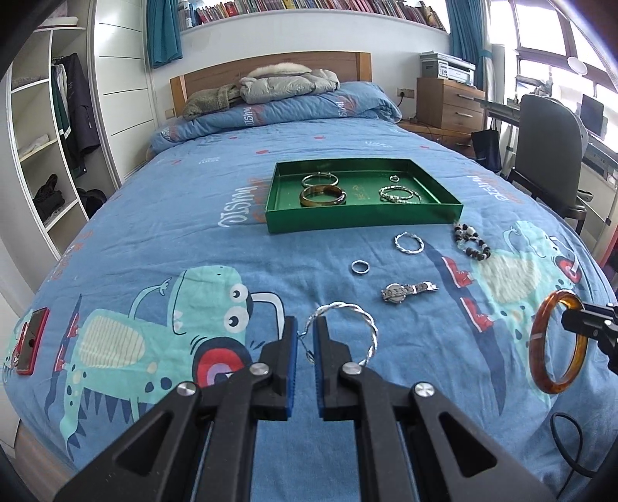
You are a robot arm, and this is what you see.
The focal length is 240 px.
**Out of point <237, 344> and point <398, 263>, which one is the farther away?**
point <398, 263>

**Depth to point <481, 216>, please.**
34.0 cm

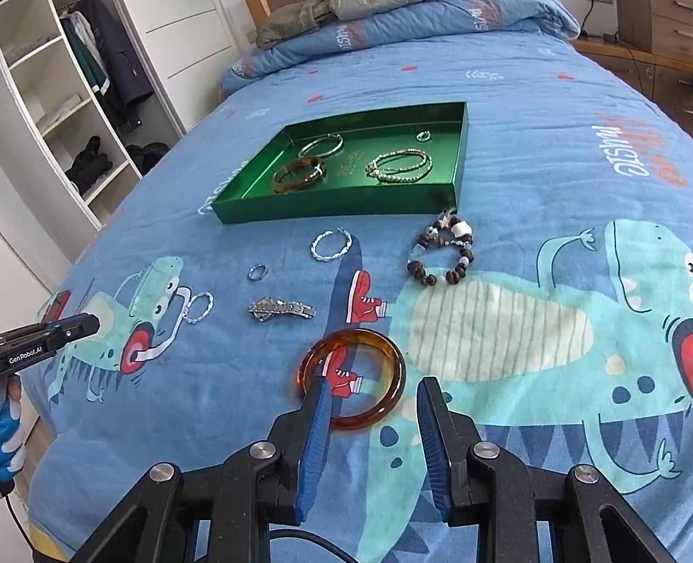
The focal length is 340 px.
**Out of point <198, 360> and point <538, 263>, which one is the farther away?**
point <198, 360>

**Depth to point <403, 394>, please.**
21.2 cm

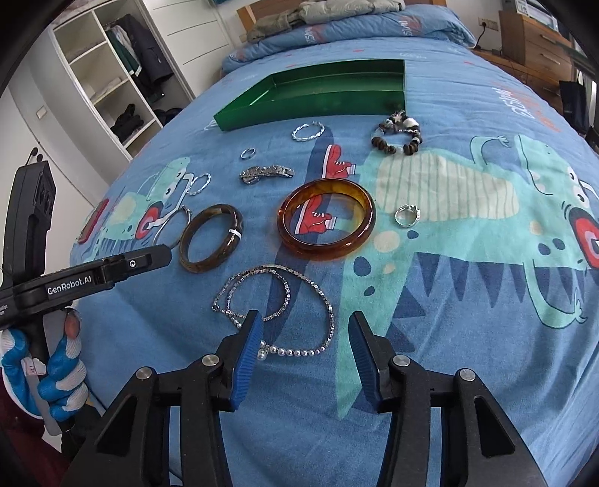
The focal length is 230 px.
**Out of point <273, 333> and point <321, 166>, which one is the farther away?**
point <321, 166>

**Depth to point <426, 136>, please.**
19.6 cm

